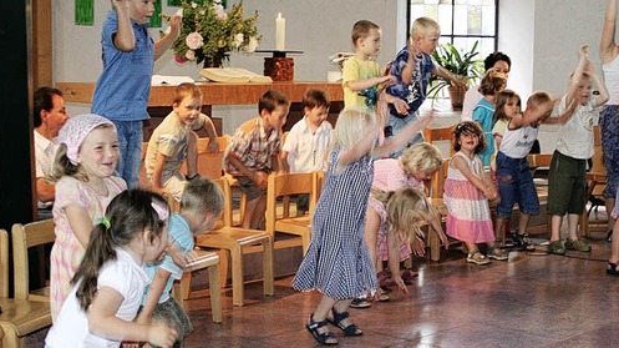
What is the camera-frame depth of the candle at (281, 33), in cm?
819.5
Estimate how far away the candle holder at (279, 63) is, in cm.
857.8
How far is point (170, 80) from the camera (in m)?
7.590
